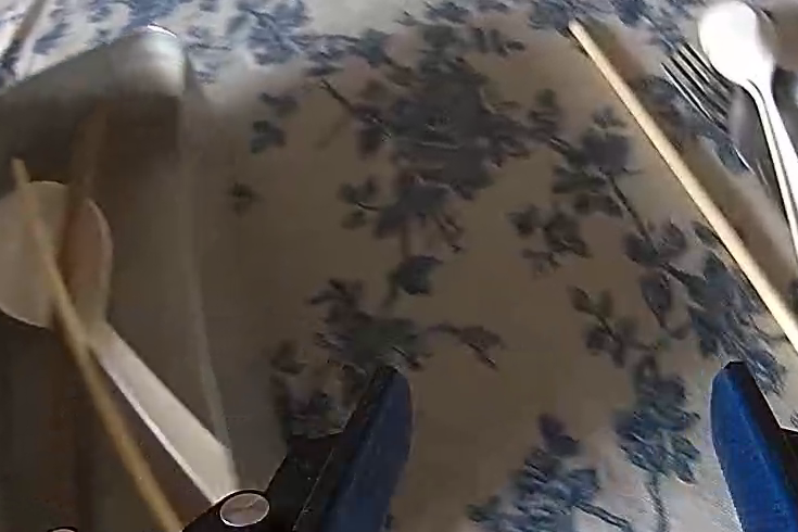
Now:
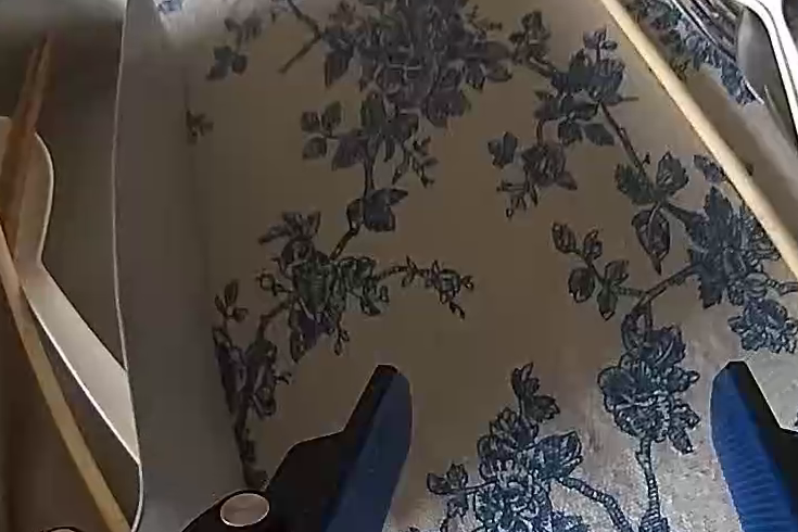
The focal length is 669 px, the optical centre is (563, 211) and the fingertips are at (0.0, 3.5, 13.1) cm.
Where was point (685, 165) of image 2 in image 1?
[684, 231]
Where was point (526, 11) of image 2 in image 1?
[539, 90]
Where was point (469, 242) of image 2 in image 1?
[498, 304]
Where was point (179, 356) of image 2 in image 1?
[252, 408]
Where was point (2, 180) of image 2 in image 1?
[61, 243]
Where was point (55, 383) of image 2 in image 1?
[126, 431]
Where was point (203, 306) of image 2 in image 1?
[259, 361]
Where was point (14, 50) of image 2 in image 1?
[66, 120]
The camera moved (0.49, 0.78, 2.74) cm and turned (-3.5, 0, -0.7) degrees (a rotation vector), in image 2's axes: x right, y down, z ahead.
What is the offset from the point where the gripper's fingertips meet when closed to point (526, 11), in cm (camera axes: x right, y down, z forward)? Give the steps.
Match in image 1: (539, 90)
Lens distortion: too large to triangulate
Depth ≈ 23.5 cm
Right of the camera ≈ -1.4 cm
Down from the camera ≈ -7.3 cm
Offset = (right, down, depth) − fingertips = (-1.4, -7.3, 23.5) − (0.0, 3.5, 13.1) = (-1.4, -10.8, 10.4) cm
Would the fingertips close on that exact spot? no
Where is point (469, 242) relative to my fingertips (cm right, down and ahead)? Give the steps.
Match in image 1: (498, 304)
Lens distortion: small
Without the rotation = (498, 304) rotated by (3.5, 0, 0.7) degrees = (498, 262)
Shift in x = 498 − 469 = 29 px
Pixels from centre = 498 − 563 = -65 px
Depth = (focal length × move right − pixels from centre × move ahead) / shift = (669 × 0.49 − (-65) × 2.74) / 29 = (327.81 − (-178.1)) / 29 = 505.91 / 29 = 17.4 cm
Right of the camera = (x − centre x) × depth / focal length = (469 − 563) × 17.4 / 669 = -2.4 cm
Down from the camera = (y − centre y) × depth / focal length = (242 − 211) × 17.4 / 669 = 0.8 cm
Offset = (right, down, depth) − fingertips = (-2.4, 0.8, 17.4) − (0.0, 3.5, 13.1) = (-2.4, -2.7, 4.3) cm
Would the fingertips close on that exact spot? no
